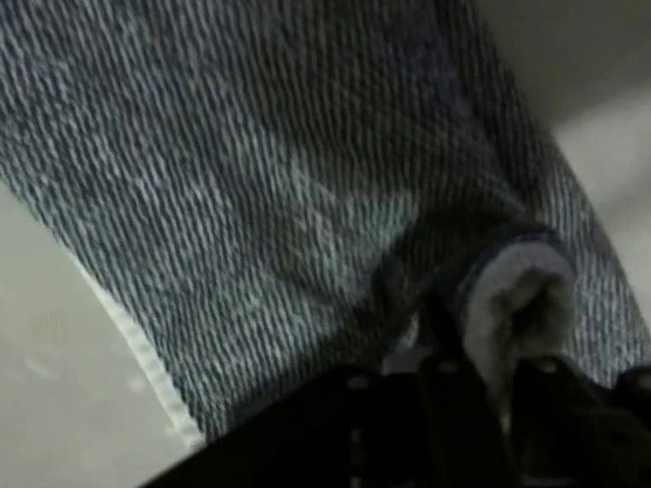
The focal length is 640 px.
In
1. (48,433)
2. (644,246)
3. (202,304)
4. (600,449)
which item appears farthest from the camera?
(48,433)

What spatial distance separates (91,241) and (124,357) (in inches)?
3.36

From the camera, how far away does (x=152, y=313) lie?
219mm

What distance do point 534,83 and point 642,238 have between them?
0.262ft

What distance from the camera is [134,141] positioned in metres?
0.199

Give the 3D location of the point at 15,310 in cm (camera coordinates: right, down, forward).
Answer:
(-13.0, 2.8, 27.2)

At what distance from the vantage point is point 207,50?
19.2 centimetres

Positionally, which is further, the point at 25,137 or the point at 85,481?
the point at 85,481

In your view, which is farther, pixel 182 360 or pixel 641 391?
pixel 182 360

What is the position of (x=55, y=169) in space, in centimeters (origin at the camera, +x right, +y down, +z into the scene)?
(-8.3, -2.3, 20.2)

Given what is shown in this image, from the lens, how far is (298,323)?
0.673 feet

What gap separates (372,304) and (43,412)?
18.1 cm

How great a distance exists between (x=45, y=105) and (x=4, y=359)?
5.42 inches

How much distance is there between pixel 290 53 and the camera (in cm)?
19.2

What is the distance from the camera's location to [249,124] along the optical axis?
19.8 centimetres

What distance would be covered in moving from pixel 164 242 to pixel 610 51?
0.555 feet

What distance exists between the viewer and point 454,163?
0.606 ft

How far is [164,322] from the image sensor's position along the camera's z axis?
0.220 meters

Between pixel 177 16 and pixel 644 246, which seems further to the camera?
pixel 644 246

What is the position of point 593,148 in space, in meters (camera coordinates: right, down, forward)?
(0.102, -0.036, 0.240)

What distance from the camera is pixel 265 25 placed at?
0.190m

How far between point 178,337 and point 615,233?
0.175 metres

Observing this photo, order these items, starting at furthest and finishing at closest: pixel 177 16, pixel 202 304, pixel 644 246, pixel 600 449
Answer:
pixel 644 246, pixel 202 304, pixel 177 16, pixel 600 449
